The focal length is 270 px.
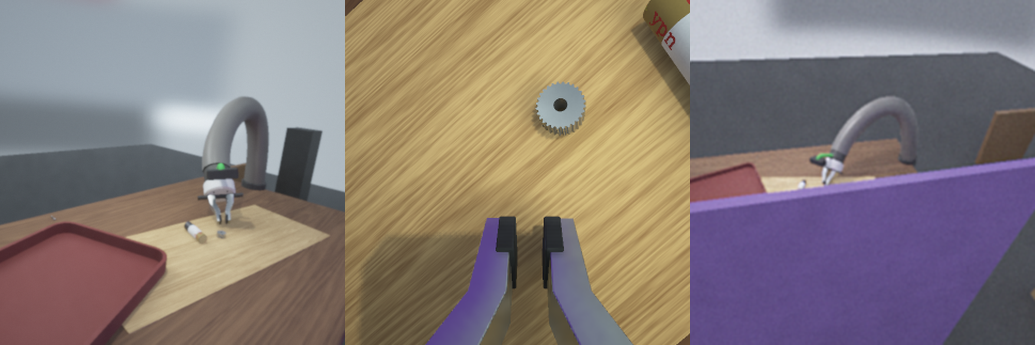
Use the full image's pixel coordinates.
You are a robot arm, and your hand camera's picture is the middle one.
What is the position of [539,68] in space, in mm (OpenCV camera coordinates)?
(11, -50, 129)

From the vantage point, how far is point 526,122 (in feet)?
0.417

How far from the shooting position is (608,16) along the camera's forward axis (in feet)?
0.411

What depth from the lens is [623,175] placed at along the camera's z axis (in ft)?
0.374

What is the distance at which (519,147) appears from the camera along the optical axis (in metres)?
0.126

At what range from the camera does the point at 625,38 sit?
12.2 centimetres

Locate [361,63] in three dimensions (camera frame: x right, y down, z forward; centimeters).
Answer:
(-8.5, -6.1, 15.4)

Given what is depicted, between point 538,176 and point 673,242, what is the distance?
6.1cm

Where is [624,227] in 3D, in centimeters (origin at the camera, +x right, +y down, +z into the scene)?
(4.5, 2.2, 11.1)

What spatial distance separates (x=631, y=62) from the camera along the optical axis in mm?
120

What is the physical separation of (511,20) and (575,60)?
0.040 m

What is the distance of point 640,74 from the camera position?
0.118m

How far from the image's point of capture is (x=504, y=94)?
5.18 inches

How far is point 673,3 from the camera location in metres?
0.100
